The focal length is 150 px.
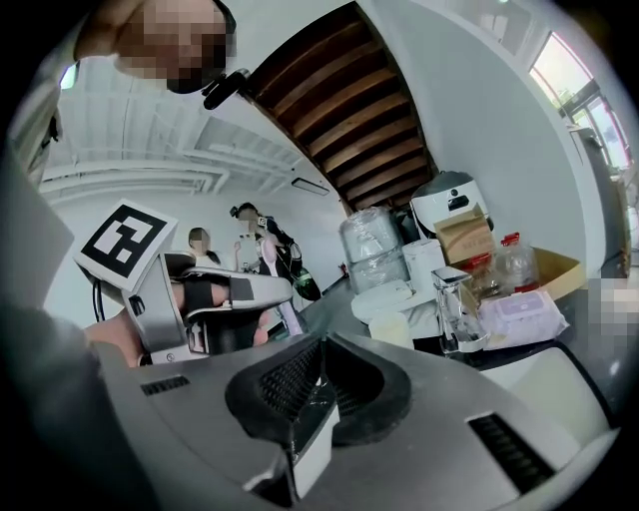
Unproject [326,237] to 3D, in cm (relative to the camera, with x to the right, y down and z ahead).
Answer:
(12.3, -48.4, 402.1)

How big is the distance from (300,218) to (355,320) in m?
2.447

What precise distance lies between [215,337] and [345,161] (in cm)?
199.1

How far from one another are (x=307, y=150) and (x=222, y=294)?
1.945m

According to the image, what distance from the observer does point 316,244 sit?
3552mm

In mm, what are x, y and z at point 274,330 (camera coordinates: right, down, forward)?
(-742, 1166, 2113)

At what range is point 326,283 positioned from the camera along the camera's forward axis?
3599 mm

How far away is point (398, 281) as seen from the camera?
1.038m

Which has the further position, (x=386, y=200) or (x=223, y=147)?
(x=386, y=200)

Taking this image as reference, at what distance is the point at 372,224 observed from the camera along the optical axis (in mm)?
1282

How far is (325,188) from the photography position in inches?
139.24

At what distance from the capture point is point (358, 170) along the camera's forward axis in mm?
1801

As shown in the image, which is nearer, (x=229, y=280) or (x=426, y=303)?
(x=229, y=280)

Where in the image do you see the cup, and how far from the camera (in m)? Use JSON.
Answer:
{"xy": [391, 327], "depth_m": 0.278}

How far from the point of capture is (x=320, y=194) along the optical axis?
369.2 centimetres

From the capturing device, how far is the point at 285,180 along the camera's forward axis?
8.476 feet

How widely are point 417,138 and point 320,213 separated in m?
2.940
